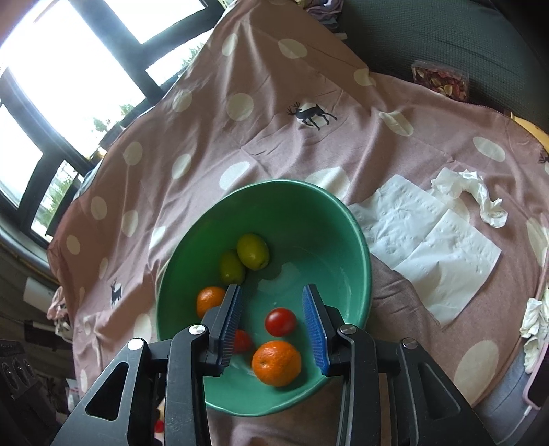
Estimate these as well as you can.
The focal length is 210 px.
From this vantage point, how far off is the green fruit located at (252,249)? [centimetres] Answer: about 23.4 cm
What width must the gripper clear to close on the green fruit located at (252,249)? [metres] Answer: about 0.034 m
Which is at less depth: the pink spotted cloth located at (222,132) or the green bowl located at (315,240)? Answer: the green bowl
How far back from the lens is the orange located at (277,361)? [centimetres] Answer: about 14.8 cm
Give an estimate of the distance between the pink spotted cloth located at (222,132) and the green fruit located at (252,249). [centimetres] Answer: about 34.0 cm
